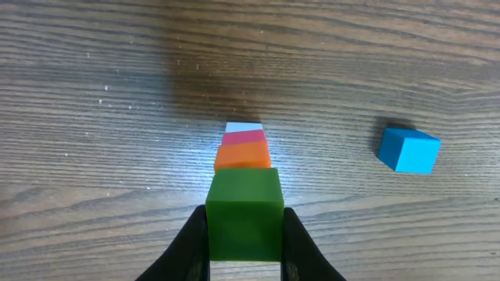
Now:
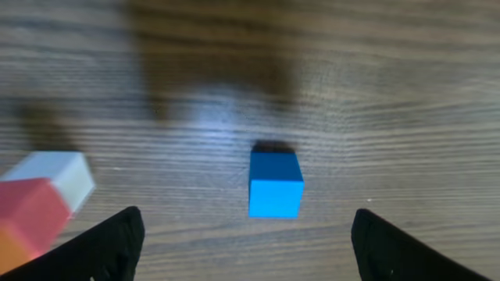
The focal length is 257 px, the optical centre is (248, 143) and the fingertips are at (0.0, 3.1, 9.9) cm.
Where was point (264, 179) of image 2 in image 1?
[414, 138]
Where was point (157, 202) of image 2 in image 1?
[304, 172]
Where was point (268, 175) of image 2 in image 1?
[414, 136]
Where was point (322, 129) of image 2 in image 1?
[437, 111]
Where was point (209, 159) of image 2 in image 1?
[354, 134]
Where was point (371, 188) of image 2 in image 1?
[469, 163]
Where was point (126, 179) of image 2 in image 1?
[287, 150]
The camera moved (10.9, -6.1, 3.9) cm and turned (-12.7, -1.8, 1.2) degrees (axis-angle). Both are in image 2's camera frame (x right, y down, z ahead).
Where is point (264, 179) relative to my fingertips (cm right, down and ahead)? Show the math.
Same point in image 1: (414, 138)
Lens distortion: small
Without the rotation = (414, 138) rotated by (12.7, 1.8, -1.2) degrees = (430, 75)
Disparity in x = 430 − 264 = 166 px
Pixels from centre = 430 − 248 = 182 px
Depth = (focal length × move right − pixels from centre × move ahead) ÷ disparity = (257 × 10.9 − 182 × 3.9) ÷ 166 = (2801.3 − 709.8) ÷ 166 = 2091.5 ÷ 166 = 12.6 cm
Right of the camera = (x − centre x) × depth ÷ focal length = (264 − 248) × 12.6 ÷ 257 = 0.8 cm
Down from the camera = (y − centre y) × depth ÷ focal length = (179 − 143) × 12.6 ÷ 257 = 1.8 cm
Offset = (right, down, depth) − fingertips = (0.8, 1.8, 12.6) − (0.0, 3.1, 9.9) = (0.8, -1.3, 2.7) cm
Is that point where the fingertips would close? no
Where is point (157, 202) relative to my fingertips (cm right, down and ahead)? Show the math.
Same point in image 1: (304, 172)
Lens distortion: small
Without the rotation = (304, 172) rotated by (12.7, 1.8, -1.2) degrees = (313, 114)
Disparity in x = 313 − 157 = 156 px
Pixels from centre = 313 − 248 = 65 px
Depth = (focal length × move right − pixels from centre × move ahead) ÷ disparity = (257 × 10.9 − 65 × 3.9) ÷ 156 = (2801.3 − 253.5) ÷ 156 = 2547.8 ÷ 156 = 16.3 cm
Right of the camera = (x − centre x) × depth ÷ focal length = (157 − 248) × 16.3 ÷ 257 = -5.8 cm
Down from the camera = (y − centre y) × depth ÷ focal length = (202 − 143) × 16.3 ÷ 257 = 3.7 cm
Offset = (right, down, depth) − fingertips = (-5.8, 3.7, 16.3) − (0.0, 3.1, 9.9) = (-5.8, 0.6, 6.4) cm
Is that point where the fingertips would close? no
